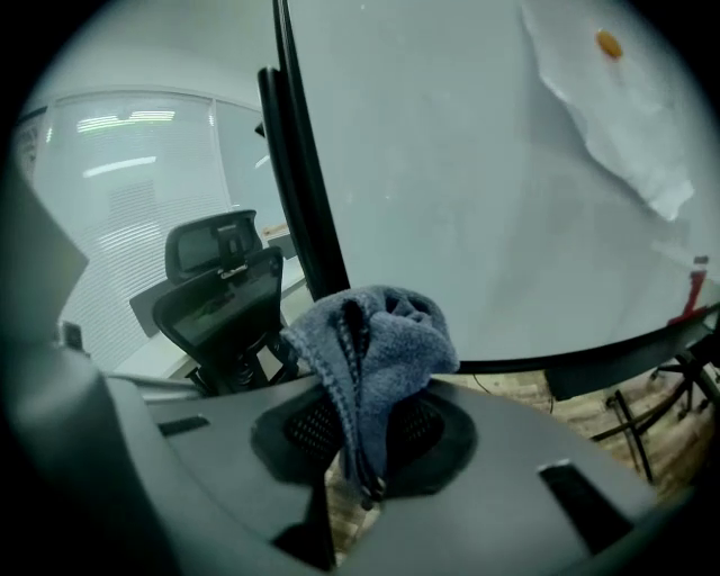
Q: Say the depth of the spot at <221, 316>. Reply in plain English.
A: Looking through the camera, the spot at <221, 316> is about 46.9 cm away.
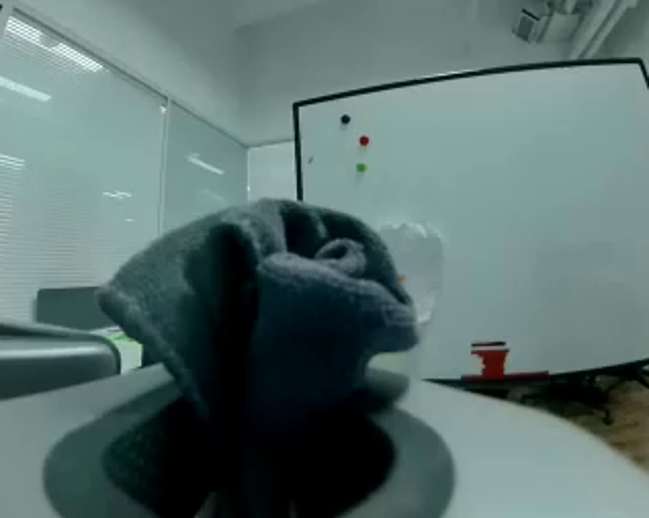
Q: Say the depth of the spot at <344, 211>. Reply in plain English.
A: Looking through the camera, the spot at <344, 211> is about 93.8 cm away.
